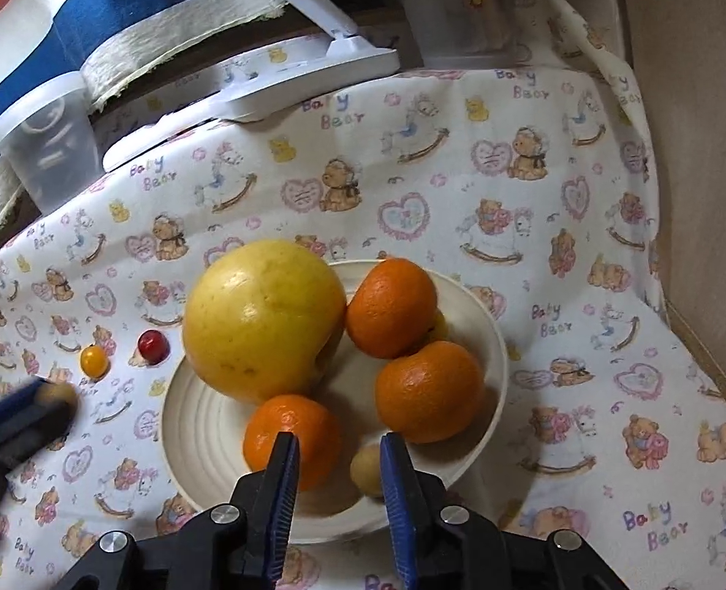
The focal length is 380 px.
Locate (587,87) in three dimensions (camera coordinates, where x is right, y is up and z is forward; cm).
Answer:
(16.7, 16.1, 21.4)

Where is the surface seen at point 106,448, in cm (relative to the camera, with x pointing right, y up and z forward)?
(-18.3, -10.4, 20.5)

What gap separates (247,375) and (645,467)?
20.7 cm

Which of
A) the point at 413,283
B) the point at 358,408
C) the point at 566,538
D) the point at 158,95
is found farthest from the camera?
the point at 158,95

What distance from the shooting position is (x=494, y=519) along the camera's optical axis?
14.0 centimetres

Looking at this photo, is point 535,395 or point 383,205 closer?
point 535,395

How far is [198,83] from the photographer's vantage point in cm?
29.4

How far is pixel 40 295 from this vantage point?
0.27m

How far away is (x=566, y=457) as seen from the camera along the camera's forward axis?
0.16m

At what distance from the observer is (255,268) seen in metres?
0.16

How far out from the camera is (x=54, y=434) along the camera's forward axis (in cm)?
10.9

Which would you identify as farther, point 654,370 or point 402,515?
point 654,370

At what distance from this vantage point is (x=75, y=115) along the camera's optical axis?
22.5cm

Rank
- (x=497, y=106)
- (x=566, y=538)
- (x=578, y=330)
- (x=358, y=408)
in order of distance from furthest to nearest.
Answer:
(x=578, y=330)
(x=497, y=106)
(x=358, y=408)
(x=566, y=538)

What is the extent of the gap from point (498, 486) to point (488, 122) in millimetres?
219

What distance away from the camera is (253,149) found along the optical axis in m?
0.23

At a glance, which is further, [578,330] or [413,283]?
[578,330]

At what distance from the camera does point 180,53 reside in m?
0.28

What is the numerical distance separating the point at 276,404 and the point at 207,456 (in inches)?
2.64

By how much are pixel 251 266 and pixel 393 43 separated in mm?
265

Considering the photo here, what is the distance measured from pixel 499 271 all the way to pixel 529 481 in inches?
5.47

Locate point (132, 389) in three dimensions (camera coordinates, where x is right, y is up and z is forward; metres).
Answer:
(-0.183, -0.070, 0.252)

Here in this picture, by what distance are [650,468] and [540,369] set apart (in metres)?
0.10
